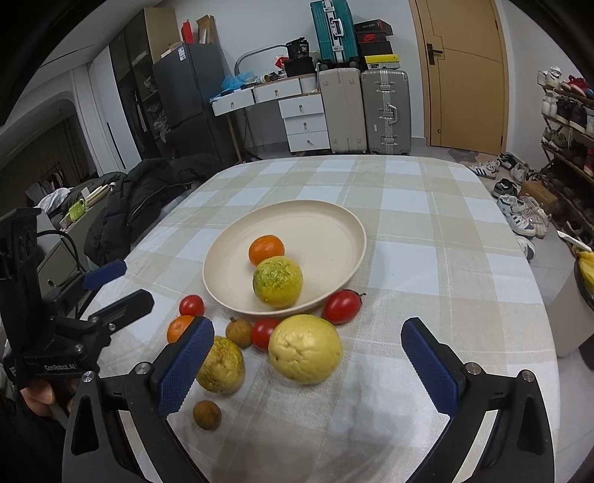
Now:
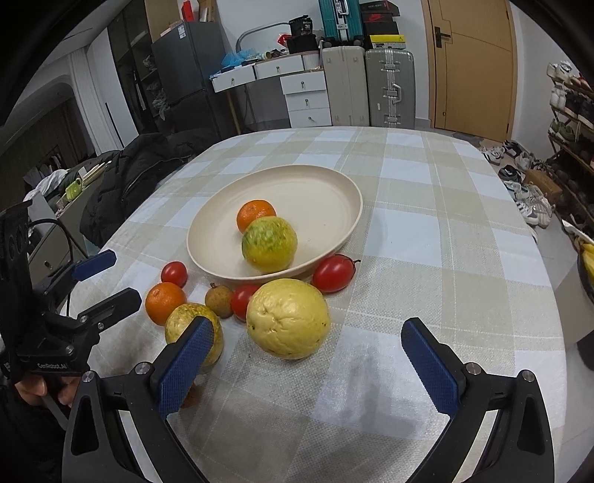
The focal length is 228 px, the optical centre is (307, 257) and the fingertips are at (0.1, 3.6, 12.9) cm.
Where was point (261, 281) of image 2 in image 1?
[278, 316]
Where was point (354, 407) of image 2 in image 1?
[364, 422]
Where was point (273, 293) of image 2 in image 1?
[293, 329]
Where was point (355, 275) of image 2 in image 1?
[361, 307]
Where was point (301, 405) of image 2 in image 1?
[318, 423]
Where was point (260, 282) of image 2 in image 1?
[278, 317]
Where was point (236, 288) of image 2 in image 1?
[255, 322]
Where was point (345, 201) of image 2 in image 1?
[350, 236]
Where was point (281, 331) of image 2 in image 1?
[303, 361]
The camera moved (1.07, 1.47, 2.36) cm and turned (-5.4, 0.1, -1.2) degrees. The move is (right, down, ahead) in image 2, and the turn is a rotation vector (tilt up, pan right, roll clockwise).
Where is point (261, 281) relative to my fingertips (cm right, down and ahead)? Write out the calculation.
Match in image 1: (278, 316)
Lens distortion: small
Without the rotation = (278, 316) rotated by (5.4, -0.1, 1.2) degrees = (277, 293)
Disparity in x = 277 - 261 = 16 px
Pixels from centre = 277 - 307 = -30 px
Depth = (focal length * move right - pixels from centre * move ahead) / disparity = (228 * 1.07 - (-30) * 2.36) / 16 = (243.96 - (-70.8)) / 16 = 314.76 / 16 = 19.7 cm
Right of the camera = (x - centre x) * depth / focal length = (261 - 307) * 19.7 / 228 = -4.0 cm
Down from the camera = (y - centre y) * depth / focal length = (281 - 257) * 19.7 / 228 = 2.1 cm
Offset = (right, down, depth) - fingertips = (-4.0, 2.1, 19.7) - (0.1, 3.6, 12.9) = (-4.1, -1.5, 6.8) cm
Would closing now pinch that exact spot? no
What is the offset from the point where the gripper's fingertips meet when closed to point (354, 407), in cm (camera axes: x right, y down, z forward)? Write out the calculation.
Match in image 1: (364, 422)
Lens distortion: too large to triangulate
Depth: about 13.7 cm
Right of the camera: about 3.4 cm
Down from the camera: about 10.8 cm
Offset = (right, down, depth) - fingertips = (3.4, 10.8, 13.7) - (0.1, 3.6, 12.9) = (3.3, 7.2, 0.8) cm
Would closing now pinch that exact spot? no
